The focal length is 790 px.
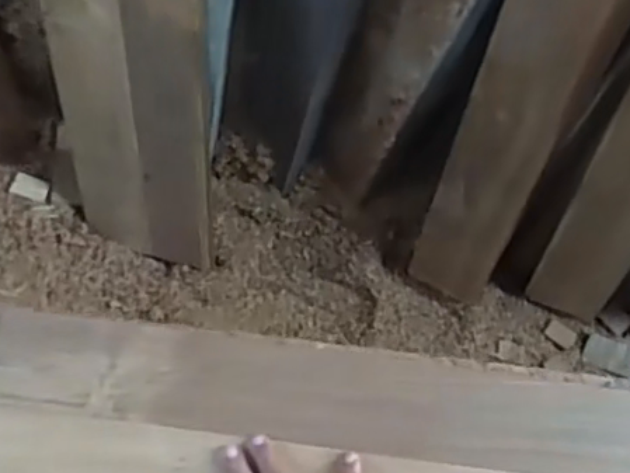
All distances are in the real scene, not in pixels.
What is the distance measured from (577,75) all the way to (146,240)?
674mm

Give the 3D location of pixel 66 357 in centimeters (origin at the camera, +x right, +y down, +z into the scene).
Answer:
(-21.6, 10.6, 73.5)

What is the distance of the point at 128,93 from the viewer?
997mm

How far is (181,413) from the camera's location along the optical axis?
28.29 inches

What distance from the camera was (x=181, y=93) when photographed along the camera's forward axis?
0.987 meters

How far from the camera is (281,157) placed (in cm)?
116.0

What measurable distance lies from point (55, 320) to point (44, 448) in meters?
0.110

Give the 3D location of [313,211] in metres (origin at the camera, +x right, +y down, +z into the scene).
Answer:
(0.002, -0.040, 1.246)

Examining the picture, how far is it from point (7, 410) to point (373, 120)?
0.565 meters

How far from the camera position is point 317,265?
4.243ft

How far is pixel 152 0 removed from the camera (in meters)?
0.898

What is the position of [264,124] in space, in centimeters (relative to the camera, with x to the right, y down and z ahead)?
(-6.7, -15.8, 112.7)

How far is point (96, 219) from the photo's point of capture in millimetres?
1205

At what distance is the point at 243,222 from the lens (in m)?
1.265

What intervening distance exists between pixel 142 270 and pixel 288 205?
9.37 inches

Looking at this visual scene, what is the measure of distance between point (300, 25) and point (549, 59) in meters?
0.295

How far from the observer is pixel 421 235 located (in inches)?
45.91
